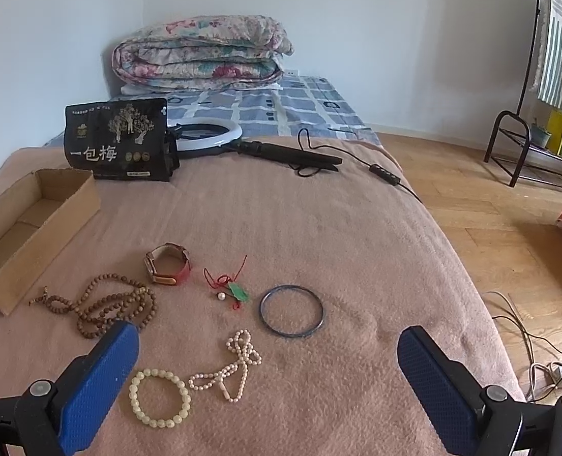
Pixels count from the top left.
Find the distance between the surface at (x=507, y=235) and the camera. around 105.2 centimetres
which is deeper the surface at (x=124, y=264) or the surface at (x=421, y=131) the surface at (x=421, y=131)
Which has the larger depth value, the surface at (x=204, y=446) or the surface at (x=357, y=100)? the surface at (x=357, y=100)
